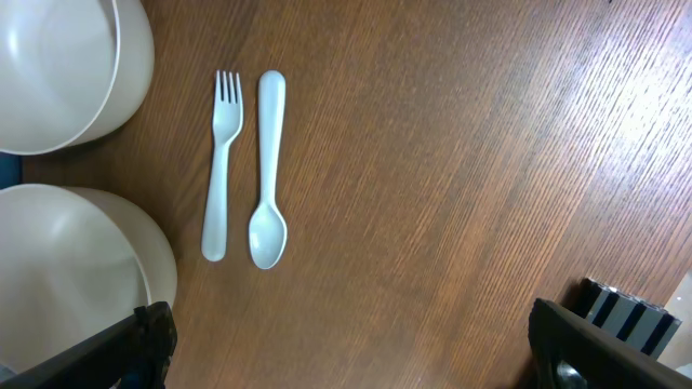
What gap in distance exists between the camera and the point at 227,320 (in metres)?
0.324

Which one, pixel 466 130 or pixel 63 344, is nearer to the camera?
pixel 466 130

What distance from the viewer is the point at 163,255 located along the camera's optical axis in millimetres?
285

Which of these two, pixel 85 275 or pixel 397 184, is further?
pixel 85 275

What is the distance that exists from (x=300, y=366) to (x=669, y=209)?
1.069 ft

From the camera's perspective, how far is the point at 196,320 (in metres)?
0.328

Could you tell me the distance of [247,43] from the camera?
0.282m

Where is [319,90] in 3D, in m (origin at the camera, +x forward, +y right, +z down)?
(0.280, -0.019, -0.082)

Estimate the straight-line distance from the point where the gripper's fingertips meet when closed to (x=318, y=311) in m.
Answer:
0.228

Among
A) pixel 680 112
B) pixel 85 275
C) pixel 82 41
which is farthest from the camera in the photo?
pixel 85 275

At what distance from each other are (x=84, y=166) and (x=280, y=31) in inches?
8.60

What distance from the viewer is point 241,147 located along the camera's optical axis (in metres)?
0.295

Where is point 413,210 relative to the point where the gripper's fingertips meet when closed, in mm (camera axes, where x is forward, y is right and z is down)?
(190, 58, -21)

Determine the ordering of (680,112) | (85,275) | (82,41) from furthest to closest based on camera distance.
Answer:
(85,275) → (82,41) → (680,112)

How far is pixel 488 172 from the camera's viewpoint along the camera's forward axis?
0.273 m

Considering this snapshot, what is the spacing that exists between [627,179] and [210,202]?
1.082 ft

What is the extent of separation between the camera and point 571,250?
0.274 metres

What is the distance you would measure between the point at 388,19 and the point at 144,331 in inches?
10.21

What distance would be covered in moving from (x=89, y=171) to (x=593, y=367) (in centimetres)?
38.1

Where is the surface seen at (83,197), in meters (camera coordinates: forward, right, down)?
(0.251, -0.187, 0.003)

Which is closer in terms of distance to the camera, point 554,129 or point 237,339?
point 554,129

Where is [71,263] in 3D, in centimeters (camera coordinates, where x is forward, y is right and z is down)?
(33.0, -25.8, 6.7)

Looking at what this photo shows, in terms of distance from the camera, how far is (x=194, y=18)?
0.284m

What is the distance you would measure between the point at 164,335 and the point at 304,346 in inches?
9.79

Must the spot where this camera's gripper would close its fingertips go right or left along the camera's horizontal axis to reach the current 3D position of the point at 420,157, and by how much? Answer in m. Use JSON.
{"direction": "right", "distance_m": 0.061}

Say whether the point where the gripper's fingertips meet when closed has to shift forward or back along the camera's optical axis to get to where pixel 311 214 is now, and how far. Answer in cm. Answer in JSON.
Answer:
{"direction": "forward", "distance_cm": 20.2}

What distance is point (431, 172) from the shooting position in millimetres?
279
